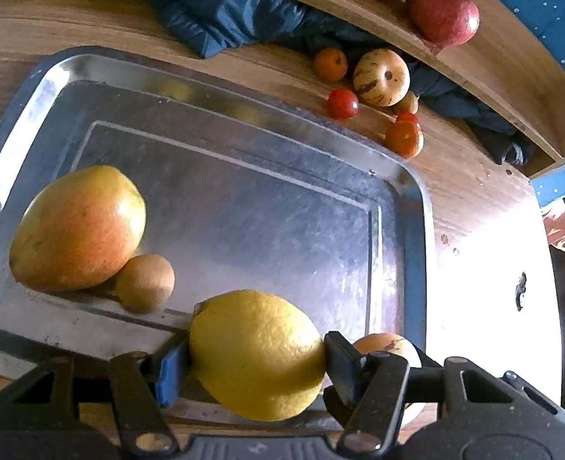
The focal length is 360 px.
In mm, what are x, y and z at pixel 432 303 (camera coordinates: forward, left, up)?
(243, -111, -52)

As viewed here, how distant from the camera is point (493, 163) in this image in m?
0.385

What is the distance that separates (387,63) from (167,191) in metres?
0.208

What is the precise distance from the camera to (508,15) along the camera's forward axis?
0.298 metres

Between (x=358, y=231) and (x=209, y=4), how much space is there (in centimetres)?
19.8

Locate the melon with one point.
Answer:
[389,344]

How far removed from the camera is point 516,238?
1.178 feet

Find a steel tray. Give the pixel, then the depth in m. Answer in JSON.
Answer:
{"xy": [236, 203], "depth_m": 0.213}

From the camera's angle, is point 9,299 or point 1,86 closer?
point 9,299

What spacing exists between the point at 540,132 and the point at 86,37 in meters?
0.495

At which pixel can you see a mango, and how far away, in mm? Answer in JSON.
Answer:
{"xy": [78, 227], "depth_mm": 126}

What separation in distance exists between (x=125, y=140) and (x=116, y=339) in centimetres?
11.4

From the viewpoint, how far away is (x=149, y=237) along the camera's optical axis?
0.601 feet

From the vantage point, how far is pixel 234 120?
0.750 ft

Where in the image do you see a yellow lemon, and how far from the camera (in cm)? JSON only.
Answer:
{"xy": [255, 354], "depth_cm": 12.2}

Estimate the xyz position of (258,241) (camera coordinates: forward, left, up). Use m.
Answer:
(0.211, 0.014, -0.007)

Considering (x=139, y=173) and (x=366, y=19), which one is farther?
(x=366, y=19)

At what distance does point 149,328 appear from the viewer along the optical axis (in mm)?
168

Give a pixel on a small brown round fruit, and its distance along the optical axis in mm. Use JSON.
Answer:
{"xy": [144, 282], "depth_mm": 154}

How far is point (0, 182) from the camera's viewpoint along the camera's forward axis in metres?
0.142

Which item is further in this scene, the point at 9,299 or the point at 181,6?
the point at 181,6

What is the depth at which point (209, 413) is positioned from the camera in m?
0.156
